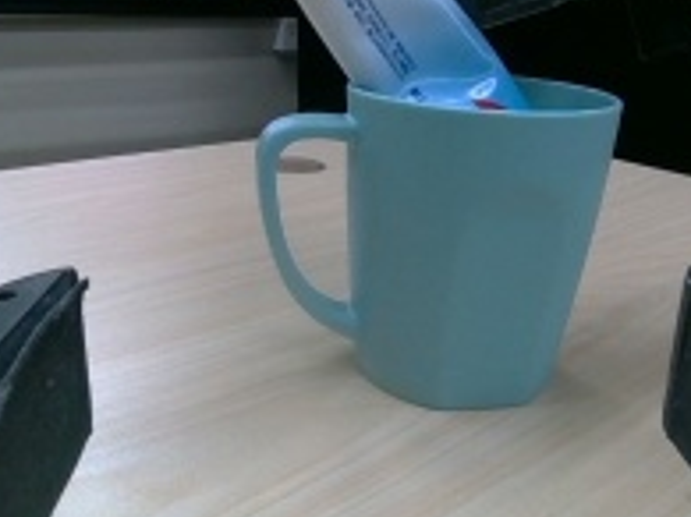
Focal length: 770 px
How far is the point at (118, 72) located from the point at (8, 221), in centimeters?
126.6 centimeters

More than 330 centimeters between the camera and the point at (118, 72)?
No

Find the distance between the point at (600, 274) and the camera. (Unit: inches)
15.3 inches

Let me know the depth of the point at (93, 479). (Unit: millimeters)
209 millimeters

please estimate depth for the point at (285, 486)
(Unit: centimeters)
21.3 centimeters

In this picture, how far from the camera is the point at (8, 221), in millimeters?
405 millimeters

